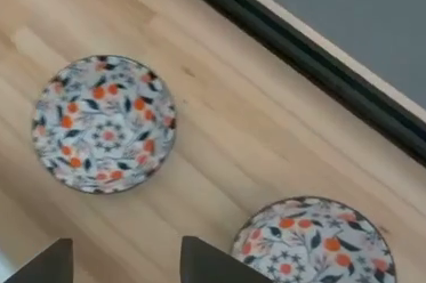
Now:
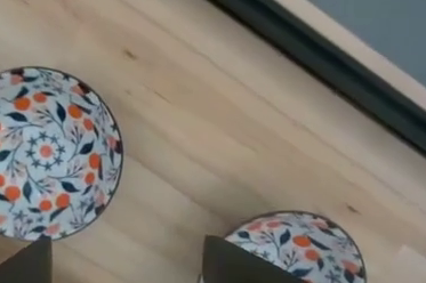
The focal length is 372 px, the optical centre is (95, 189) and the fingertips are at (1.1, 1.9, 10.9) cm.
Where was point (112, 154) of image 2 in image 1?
[166, 131]
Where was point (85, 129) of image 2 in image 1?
[145, 119]
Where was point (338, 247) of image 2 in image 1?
[367, 243]
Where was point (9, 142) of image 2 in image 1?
[81, 123]
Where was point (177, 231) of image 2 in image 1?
[213, 226]
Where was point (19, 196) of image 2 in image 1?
[80, 167]
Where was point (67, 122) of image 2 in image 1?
[131, 114]
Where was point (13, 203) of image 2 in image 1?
[74, 169]
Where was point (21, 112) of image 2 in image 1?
[95, 100]
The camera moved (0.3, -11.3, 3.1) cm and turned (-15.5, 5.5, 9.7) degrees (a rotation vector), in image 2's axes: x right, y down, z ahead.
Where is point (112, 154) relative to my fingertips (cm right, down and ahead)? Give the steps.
Same point in image 1: (166, 131)
Lens distortion: small
With the camera's turn undone = (166, 131) rotated by (15.5, -5.5, -9.7) degrees = (114, 13)
Disparity in y = 13 − 154 = -141 px
Pixels from centre = 13 − 189 = -176 px
Depth = (focal length × move down − pixels from centre × move ahead) ÷ disparity = (372 × (-11.3) − (-176) × 3.1) ÷ (-141) = (-4203.6 − (-545.6)) ÷ (-141) = -3658 ÷ (-141) = 25.9 cm
Right of the camera = (x − centre x) × depth ÷ focal length = (112 − 95) × 25.9 ÷ 372 = 1.2 cm
Down from the camera = (y − centre y) × depth ÷ focal length = (154 − 189) × 25.9 ÷ 372 = -2.4 cm
Offset = (right, down, depth) − fingertips = (1.2, -2.4, 25.9) − (1.1, 1.9, 10.9) = (0.1, -4.3, 15.0) cm
Between the fingers? no
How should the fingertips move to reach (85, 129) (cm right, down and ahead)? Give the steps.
Same point in image 1: (145, 119)
Lens distortion: small
With the camera's turn undone = (145, 119) rotated by (15.5, -5.5, -9.7) degrees = (89, 2)
Disparity in y = 2 − 129 = -127 px
Pixels from centre = 2 − 189 = -187 px
Depth = (focal length × move down − pixels from centre × move ahead) ÷ disparity = (372 × (-11.3) − (-187) × 3.1) ÷ (-127) = (-4203.6 − (-579.7)) ÷ (-127) = -3623.9 ÷ (-127) = 28.5 cm
Right of the camera = (x − centre x) × depth ÷ focal length = (85 − 95) × 28.5 ÷ 372 = -0.8 cm
Down from the camera = (y − centre y) × depth ÷ focal length = (129 − 189) × 28.5 ÷ 372 = -4.6 cm
Offset = (right, down, depth) − fingertips = (-0.8, -4.6, 28.5) − (1.1, 1.9, 10.9) = (-1.9, -6.5, 17.6) cm
Between the fingers? no
